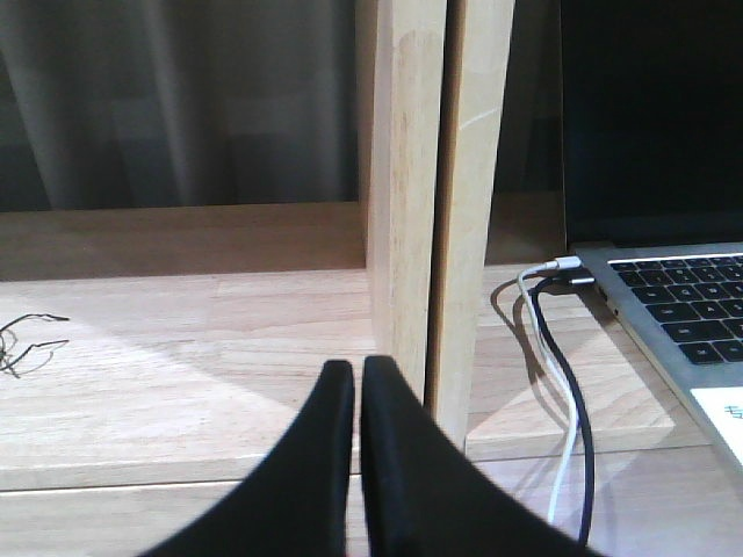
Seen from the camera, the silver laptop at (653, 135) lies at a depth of 44.3 cm.
